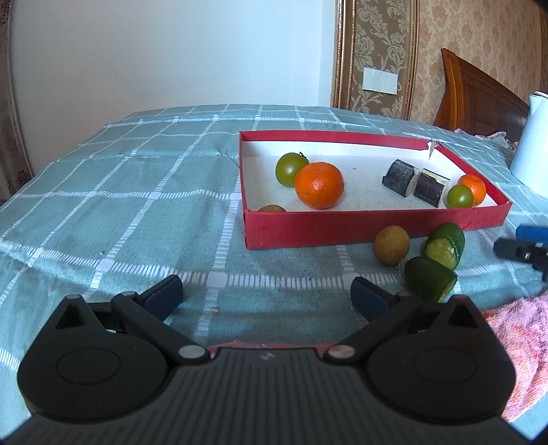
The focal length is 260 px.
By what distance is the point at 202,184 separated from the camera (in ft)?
0.872

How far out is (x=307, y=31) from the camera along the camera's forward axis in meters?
0.736

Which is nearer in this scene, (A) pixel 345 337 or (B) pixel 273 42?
(A) pixel 345 337

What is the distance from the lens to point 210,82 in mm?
771

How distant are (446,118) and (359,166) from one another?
1037mm

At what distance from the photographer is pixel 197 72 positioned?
29.07 inches

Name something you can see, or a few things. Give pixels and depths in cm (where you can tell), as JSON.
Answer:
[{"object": "brown round fruit", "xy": [391, 245], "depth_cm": 16.3}, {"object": "red box", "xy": [342, 227], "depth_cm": 17.7}, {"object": "pink towel", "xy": [524, 335]}, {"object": "white jug", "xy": [530, 157]}]

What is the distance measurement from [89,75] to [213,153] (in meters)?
0.735

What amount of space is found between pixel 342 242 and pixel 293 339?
0.088 meters

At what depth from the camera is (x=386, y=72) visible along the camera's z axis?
0.798 metres

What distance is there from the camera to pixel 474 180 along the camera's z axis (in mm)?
236

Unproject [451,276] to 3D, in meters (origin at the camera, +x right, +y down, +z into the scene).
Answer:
(0.112, 0.036, 0.123)

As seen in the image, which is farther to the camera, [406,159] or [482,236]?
[406,159]

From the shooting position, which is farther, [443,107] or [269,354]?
[443,107]

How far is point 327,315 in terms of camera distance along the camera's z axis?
140 millimetres

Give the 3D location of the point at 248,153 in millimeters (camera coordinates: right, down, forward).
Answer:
(-25, -83, 322)

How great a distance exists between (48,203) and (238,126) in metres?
0.347

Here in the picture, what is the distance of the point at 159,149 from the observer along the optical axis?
0.354 metres
